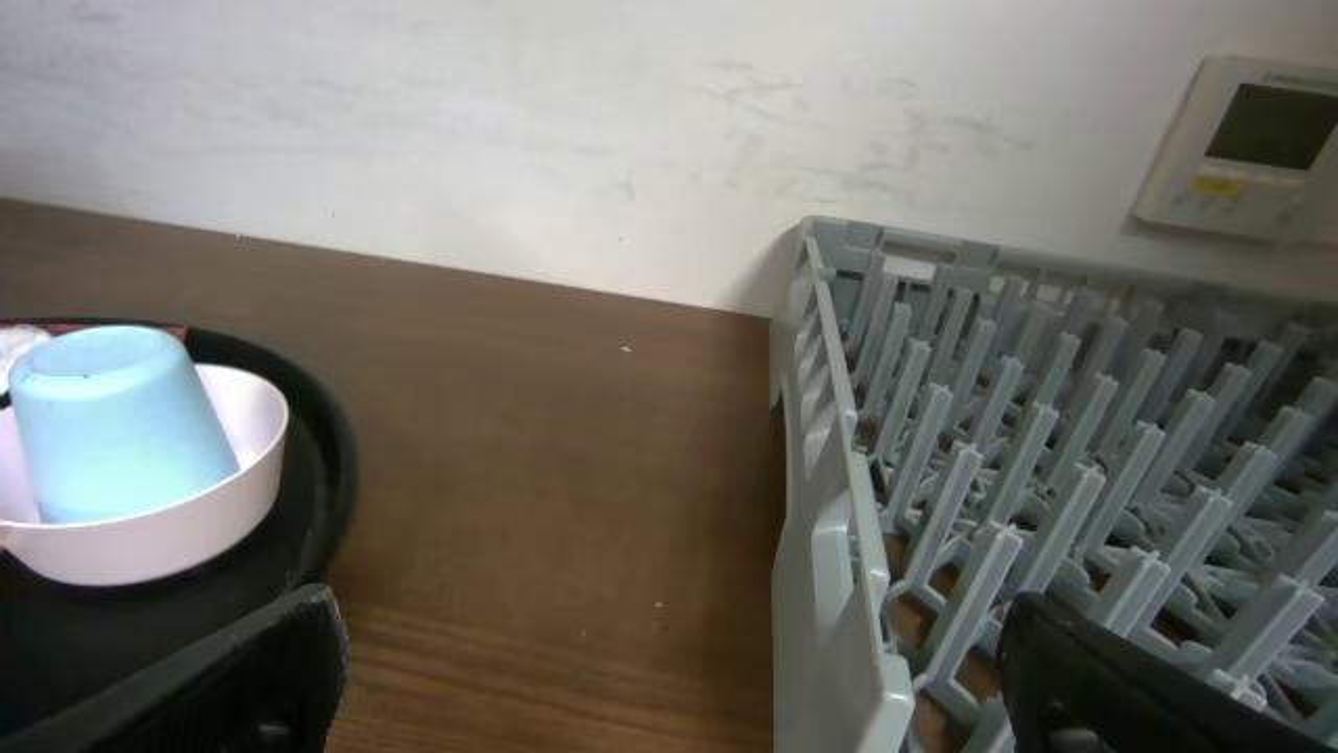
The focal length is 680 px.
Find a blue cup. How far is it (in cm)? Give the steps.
Pixel: (128, 450)
Edges: (96, 328), (144, 510)
Size in pixels = sqrt((144 - 96)^2 + (510 - 328)^2) = 188 px
Real size ≈ 7.6 cm
Depth = focal length * real size / size in pixels = 680 * 7.6 / 188 = 27.5 cm
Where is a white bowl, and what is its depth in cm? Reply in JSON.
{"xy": [136, 546], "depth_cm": 26.2}
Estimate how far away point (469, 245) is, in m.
0.616
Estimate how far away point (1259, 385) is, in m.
0.511
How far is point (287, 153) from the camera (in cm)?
59.1
